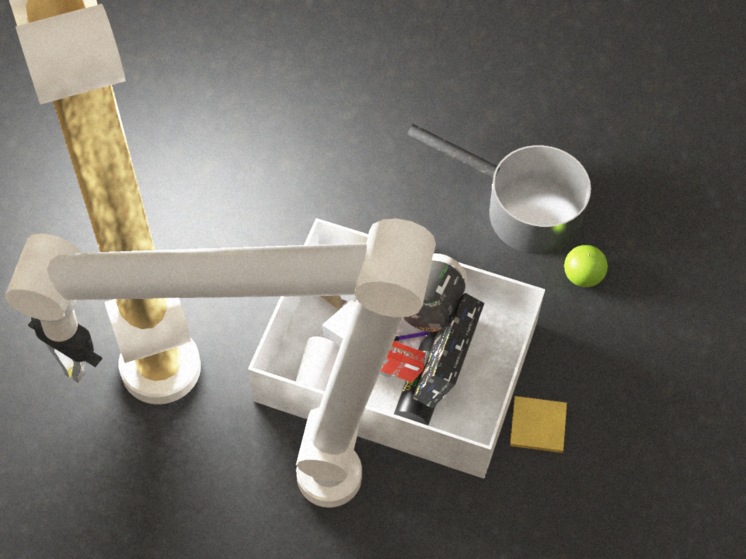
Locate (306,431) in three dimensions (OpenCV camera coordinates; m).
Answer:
(-0.100, 0.230, 2.045)

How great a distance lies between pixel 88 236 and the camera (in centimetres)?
239.2

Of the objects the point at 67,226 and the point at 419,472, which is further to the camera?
the point at 67,226

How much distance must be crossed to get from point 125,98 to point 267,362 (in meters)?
0.641

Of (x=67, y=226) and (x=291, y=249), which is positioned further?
(x=67, y=226)

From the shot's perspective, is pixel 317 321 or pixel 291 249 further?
pixel 317 321

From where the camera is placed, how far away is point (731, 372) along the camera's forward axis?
227.3cm

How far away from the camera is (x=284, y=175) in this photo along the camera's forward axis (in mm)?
2463

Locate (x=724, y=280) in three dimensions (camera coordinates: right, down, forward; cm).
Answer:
(61.4, 0.2, 236.2)

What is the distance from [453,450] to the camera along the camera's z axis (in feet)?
6.958

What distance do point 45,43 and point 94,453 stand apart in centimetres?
79.5

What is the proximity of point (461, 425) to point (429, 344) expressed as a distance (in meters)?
0.142

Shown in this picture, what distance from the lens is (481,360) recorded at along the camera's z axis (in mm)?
2275

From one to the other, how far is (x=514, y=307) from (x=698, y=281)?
0.343 metres

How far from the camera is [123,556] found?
210.0 cm

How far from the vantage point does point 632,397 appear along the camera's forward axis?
2.248 meters

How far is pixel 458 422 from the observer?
2217 mm
